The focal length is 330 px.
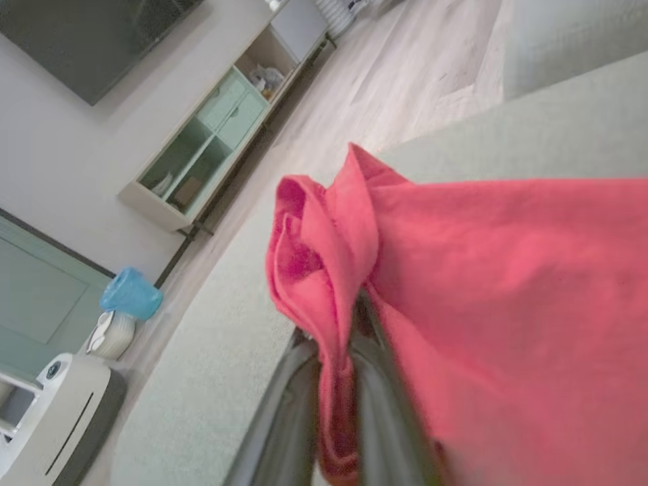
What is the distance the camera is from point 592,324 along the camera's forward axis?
10.8 centimetres

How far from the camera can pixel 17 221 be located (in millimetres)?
1665

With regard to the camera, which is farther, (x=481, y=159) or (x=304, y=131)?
(x=304, y=131)

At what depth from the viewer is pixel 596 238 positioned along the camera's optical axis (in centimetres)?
12.0

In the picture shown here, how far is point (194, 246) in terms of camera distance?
2.103m

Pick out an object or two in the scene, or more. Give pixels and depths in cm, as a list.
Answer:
- red cloth (543, 291): 11.7 cm

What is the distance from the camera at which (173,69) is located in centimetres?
220.2

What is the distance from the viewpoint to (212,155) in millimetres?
2153

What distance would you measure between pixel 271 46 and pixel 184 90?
69.3 cm

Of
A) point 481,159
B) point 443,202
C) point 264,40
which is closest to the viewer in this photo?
point 443,202

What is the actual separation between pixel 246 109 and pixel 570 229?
7.483 feet

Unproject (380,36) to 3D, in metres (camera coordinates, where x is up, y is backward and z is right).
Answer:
(1.262, -2.105, 0.345)

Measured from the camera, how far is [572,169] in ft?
0.620

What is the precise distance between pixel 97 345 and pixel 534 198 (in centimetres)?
202.3

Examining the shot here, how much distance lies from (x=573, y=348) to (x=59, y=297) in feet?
7.808

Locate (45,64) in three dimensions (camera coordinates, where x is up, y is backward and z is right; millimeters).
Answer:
(893, -1710, -1392)

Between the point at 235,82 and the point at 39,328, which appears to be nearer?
the point at 39,328

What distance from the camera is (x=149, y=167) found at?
181.9cm
